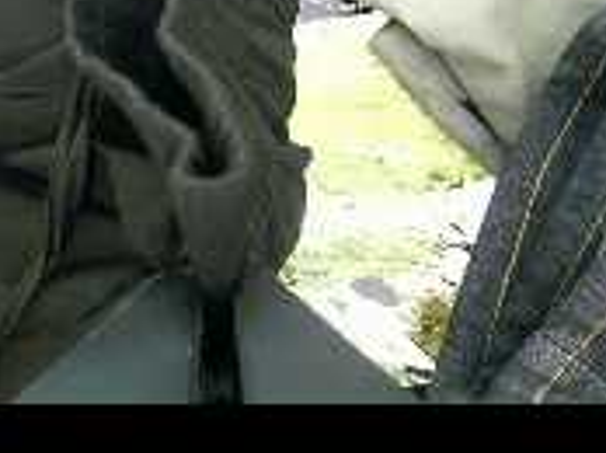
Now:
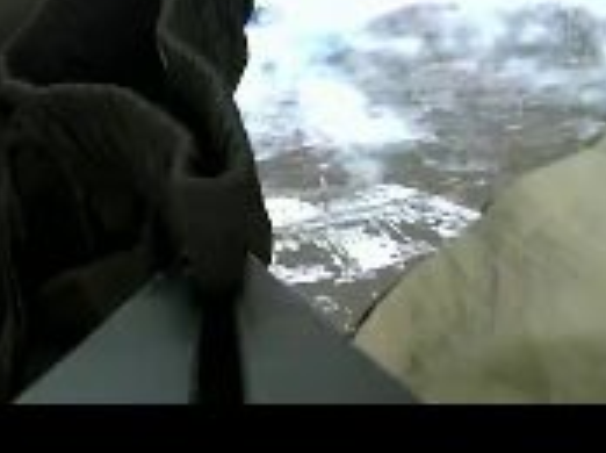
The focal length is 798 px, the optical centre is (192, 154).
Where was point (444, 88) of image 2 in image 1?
out of view
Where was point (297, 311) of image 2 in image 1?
on the gripper
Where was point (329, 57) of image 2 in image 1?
out of view
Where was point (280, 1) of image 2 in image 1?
out of view
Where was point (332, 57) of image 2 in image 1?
out of view
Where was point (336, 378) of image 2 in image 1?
on the gripper
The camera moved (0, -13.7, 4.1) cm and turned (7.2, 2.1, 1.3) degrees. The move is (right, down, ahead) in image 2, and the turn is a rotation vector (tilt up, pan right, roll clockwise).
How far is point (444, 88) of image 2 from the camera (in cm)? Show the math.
Same point in image 1: out of view, so can't triangulate
Depth by eye ≈ 37.9 cm
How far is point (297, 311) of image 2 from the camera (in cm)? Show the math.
Same point in image 1: it moves with the camera, so can't triangulate
Depth by eye ≈ 13.3 cm
